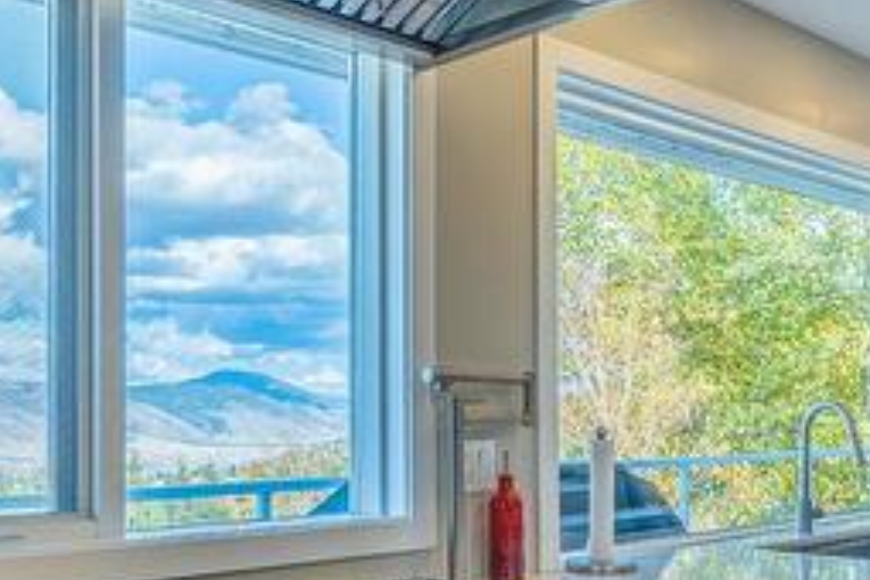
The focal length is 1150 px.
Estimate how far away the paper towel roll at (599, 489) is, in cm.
255.3
